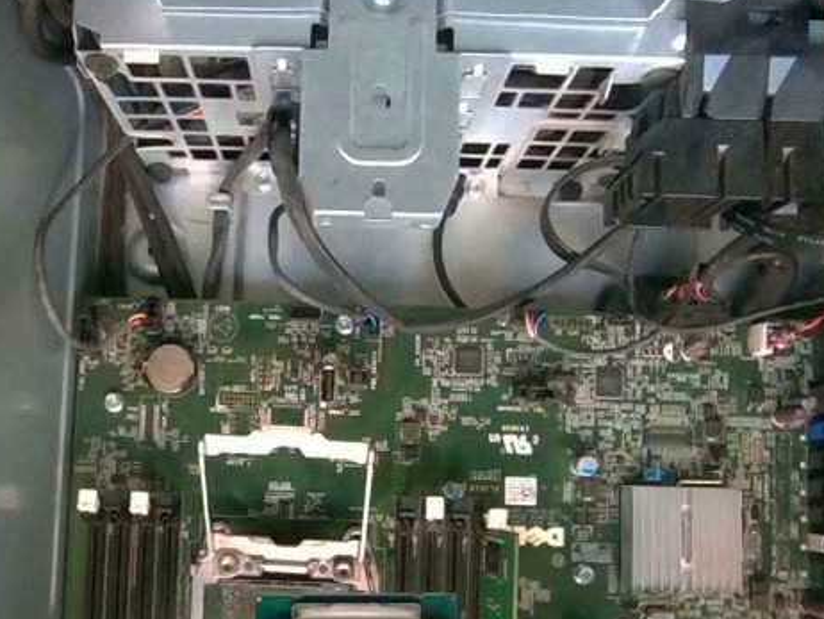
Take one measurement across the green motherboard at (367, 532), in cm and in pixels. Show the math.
Physical size ≈ 30.0 cm
Edge pixels: (69, 525), (806, 543)
Size in pixels = sqrt((806 - 69)^2 + (543 - 525)^2) = 737 px
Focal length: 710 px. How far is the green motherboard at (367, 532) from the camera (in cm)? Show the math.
Distance from the camera = focal length * physical size / size in pixels = 710 * 30.0 / 737 = 28.9 cm
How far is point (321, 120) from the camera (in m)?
0.22
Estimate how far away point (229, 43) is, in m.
0.22
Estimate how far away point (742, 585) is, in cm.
28.1
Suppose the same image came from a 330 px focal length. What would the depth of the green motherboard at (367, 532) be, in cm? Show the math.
Distance from the camera = focal length * physical size / size in pixels = 330 * 30.0 / 737 = 13.4 cm
